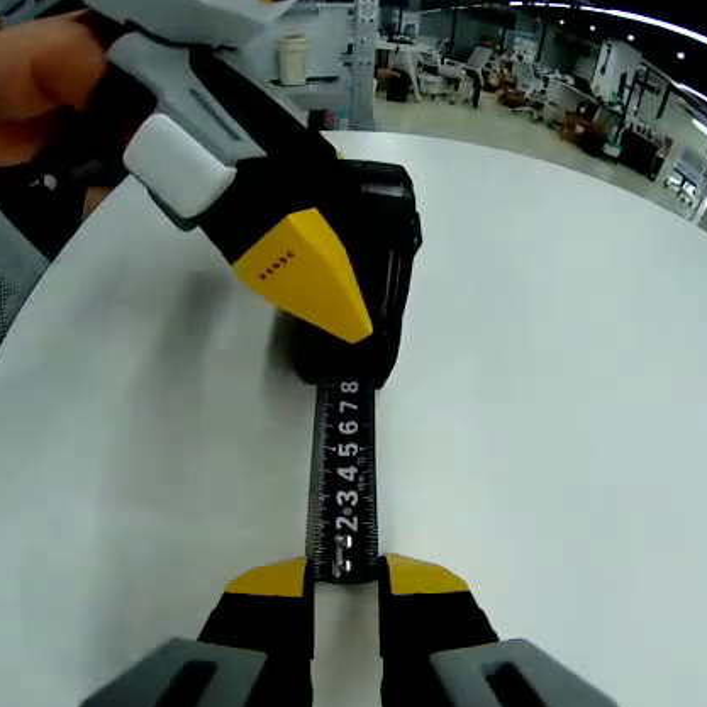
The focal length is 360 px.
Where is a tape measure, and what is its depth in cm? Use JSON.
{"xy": [343, 533], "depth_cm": 11.6}
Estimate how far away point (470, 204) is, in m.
0.272
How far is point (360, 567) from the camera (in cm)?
11.1
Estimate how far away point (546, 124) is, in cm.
315.8
